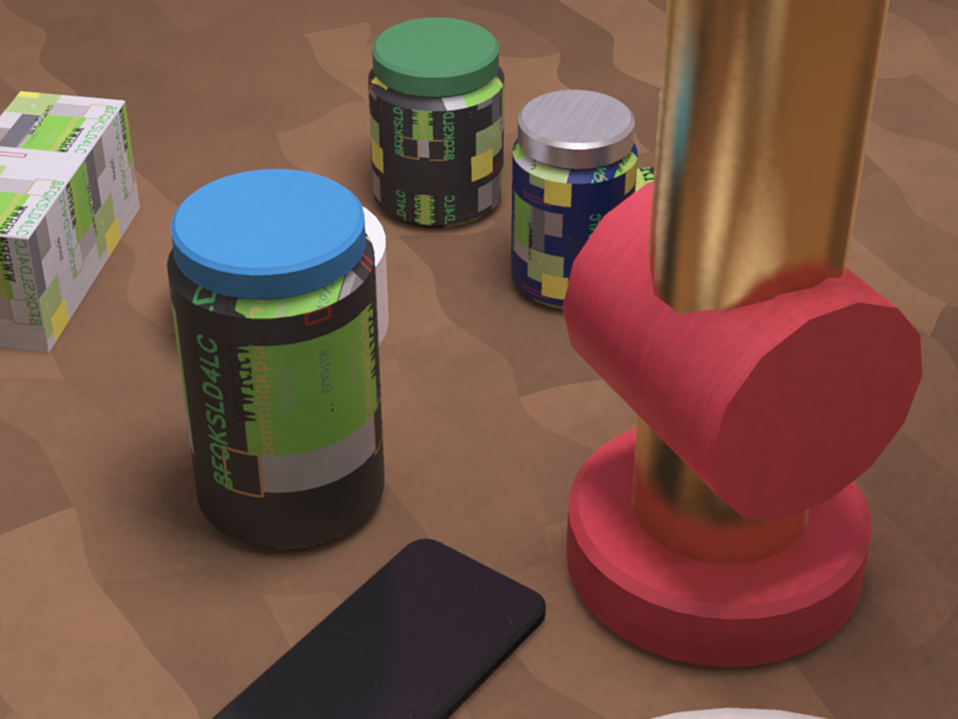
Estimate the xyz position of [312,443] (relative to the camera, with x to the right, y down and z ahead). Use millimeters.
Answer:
(-69, 35, 721)

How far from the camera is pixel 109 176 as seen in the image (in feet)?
3.050

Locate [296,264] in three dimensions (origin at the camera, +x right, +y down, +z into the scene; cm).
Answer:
(-7.0, -3.7, 67.3)

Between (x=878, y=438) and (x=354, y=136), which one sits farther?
(x=354, y=136)

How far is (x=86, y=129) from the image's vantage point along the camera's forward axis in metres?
0.914

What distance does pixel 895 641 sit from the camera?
28.17 inches

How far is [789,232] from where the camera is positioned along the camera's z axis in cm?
60.7

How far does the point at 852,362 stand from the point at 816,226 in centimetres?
5.7

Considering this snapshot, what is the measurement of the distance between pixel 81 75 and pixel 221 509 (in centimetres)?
45.6

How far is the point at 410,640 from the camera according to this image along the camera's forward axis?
0.705 m

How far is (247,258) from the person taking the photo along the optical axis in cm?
67.6

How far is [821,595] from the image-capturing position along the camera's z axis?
0.692m

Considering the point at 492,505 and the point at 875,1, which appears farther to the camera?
the point at 492,505

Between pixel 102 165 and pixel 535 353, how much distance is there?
0.823 ft

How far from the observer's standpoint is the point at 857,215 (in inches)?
38.42

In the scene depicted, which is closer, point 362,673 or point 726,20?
point 726,20
